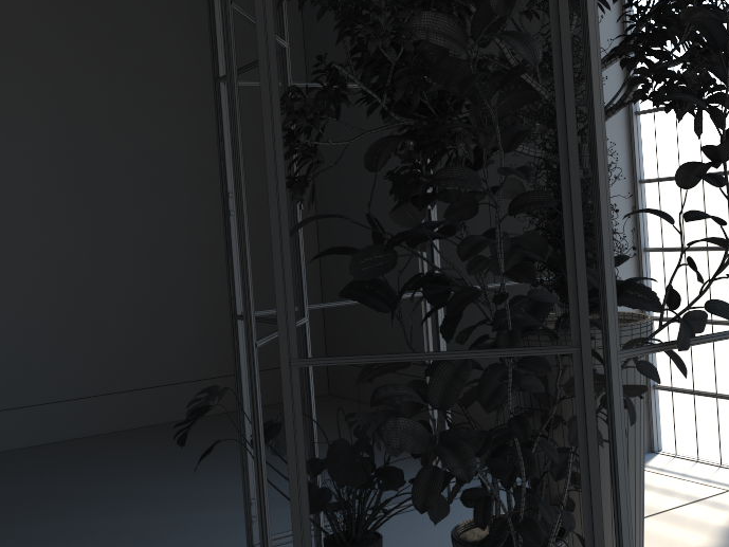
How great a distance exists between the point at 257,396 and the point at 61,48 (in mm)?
5347

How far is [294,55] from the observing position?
334 inches

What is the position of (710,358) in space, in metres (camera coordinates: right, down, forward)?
(2.00, 0.49, 5.43)

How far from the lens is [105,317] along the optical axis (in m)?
7.62

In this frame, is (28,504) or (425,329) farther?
(28,504)

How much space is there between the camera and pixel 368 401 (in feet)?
26.5

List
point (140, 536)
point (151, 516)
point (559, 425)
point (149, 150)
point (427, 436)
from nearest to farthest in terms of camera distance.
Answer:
point (427, 436) < point (559, 425) < point (140, 536) < point (151, 516) < point (149, 150)

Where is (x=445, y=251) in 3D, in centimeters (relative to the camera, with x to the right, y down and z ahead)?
(60, -17, 693)

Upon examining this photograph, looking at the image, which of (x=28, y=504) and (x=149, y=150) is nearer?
(x=28, y=504)

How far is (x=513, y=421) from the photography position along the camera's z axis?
274cm

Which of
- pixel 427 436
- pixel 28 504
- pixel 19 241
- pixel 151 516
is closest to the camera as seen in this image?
pixel 427 436

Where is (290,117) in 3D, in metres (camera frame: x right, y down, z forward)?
(-0.24, -0.51, 3.06)

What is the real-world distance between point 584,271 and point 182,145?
6.02 metres

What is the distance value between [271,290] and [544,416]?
5.15 m

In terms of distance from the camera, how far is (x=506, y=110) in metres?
3.31

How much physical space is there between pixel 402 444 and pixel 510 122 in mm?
1118

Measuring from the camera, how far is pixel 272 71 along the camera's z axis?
2.52 meters

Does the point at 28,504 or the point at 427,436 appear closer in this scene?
the point at 427,436

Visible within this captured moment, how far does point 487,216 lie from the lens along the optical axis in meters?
6.48

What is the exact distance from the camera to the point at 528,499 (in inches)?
128

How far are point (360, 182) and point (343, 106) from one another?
70 cm

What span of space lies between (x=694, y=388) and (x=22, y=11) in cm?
563

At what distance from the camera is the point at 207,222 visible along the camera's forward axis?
806 cm
